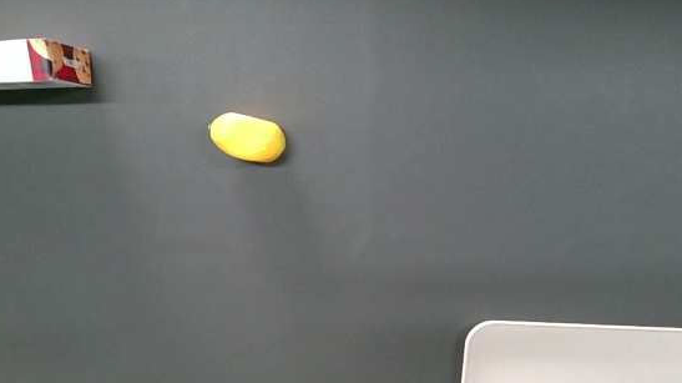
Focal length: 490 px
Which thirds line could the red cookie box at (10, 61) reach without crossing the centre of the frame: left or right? left
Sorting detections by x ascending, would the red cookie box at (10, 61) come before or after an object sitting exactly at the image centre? before
